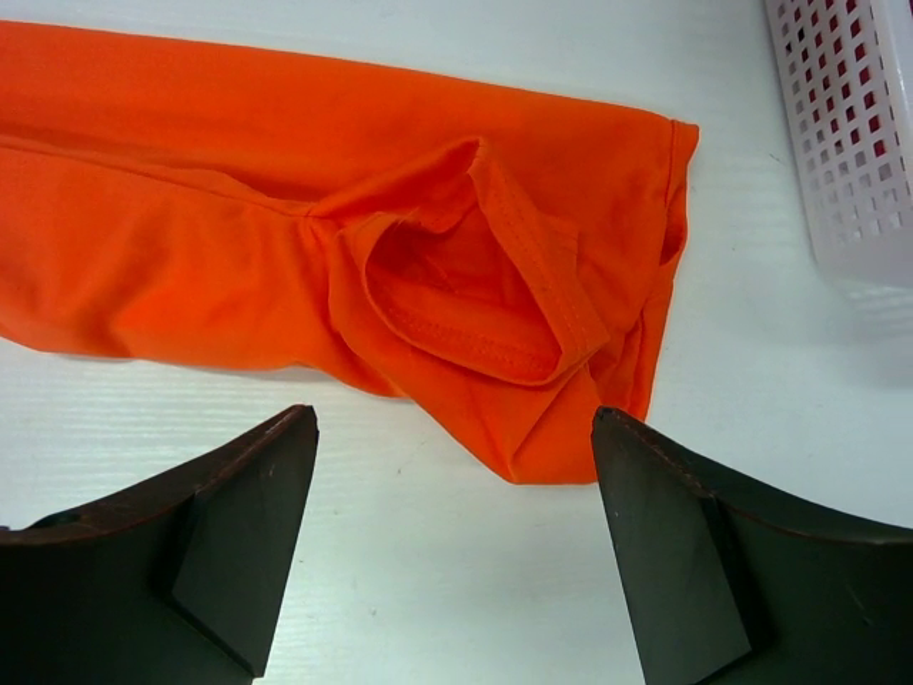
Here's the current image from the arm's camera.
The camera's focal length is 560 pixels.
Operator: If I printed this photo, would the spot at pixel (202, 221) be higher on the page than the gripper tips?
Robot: yes
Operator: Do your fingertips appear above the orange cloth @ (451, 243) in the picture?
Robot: no
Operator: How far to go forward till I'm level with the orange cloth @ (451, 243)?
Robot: 11.4 cm
